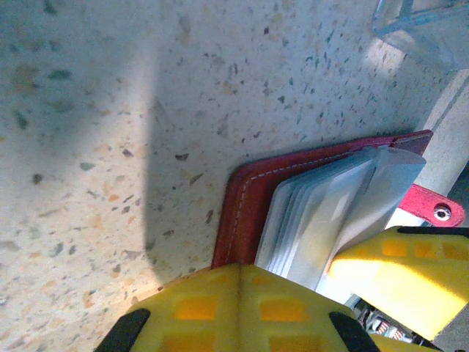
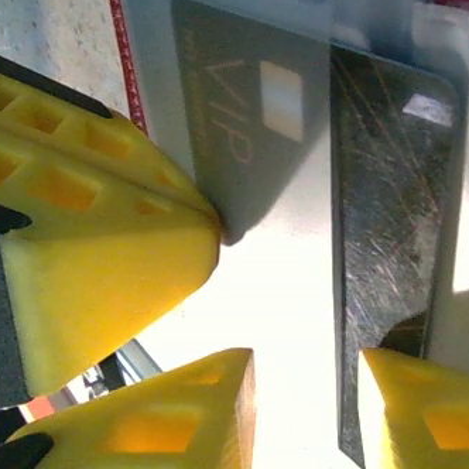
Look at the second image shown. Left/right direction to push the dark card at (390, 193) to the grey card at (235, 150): left.
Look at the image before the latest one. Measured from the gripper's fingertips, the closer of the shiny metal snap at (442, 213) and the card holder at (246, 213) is the card holder.
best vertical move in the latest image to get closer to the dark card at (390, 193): up
